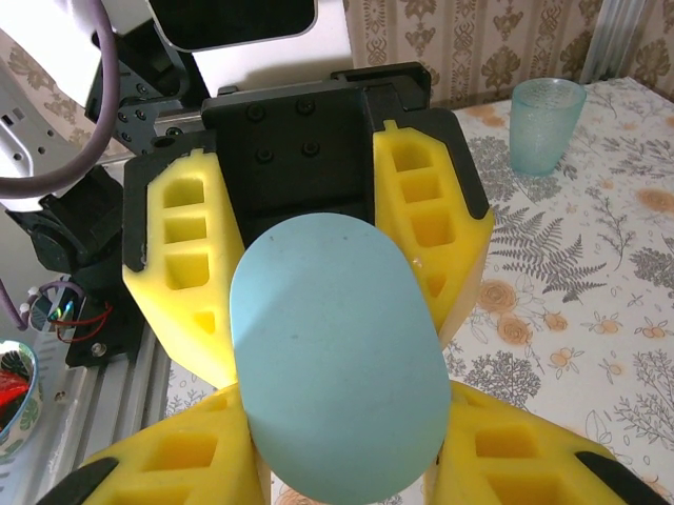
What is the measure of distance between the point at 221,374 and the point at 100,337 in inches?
15.53

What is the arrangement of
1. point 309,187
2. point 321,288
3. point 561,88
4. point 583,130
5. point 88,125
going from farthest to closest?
point 88,125 > point 583,130 > point 561,88 > point 309,187 > point 321,288

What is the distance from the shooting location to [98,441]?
349 mm

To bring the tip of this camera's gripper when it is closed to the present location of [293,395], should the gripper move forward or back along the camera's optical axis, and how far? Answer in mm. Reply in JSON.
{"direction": "back", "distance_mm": 20}

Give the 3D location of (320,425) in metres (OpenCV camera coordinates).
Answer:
(-0.003, 0.030, 0.072)

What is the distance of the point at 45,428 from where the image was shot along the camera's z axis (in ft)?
1.18

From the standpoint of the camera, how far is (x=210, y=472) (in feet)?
0.19

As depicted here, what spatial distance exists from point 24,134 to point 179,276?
1.052 ft

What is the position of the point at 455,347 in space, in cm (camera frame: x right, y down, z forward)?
(10.3, 8.6, 36.8)

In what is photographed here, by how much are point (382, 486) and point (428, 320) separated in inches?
1.20

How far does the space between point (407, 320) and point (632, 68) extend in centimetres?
82.5

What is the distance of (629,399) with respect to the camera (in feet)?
1.04

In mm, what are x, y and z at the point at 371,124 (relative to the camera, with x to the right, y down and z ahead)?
(9, -37, 121)

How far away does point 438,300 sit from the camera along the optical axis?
94 millimetres

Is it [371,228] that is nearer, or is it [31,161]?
[371,228]

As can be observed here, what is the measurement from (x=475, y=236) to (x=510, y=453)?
52 millimetres

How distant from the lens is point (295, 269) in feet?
0.28

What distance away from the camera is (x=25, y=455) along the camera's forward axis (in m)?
0.35

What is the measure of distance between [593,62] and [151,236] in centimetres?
84.4

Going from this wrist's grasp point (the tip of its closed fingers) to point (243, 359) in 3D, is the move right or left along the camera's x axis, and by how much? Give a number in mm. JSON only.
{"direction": "left", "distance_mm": 19}

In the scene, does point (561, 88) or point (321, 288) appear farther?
point (561, 88)

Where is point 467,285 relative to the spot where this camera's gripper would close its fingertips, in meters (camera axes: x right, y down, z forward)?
(0.029, -0.028, 0.005)

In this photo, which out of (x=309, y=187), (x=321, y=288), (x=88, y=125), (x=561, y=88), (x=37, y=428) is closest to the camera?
(x=321, y=288)

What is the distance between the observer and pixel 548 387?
1.090 feet

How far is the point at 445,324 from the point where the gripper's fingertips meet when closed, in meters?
0.03

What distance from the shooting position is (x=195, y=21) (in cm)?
10.5

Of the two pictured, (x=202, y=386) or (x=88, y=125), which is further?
(x=88, y=125)
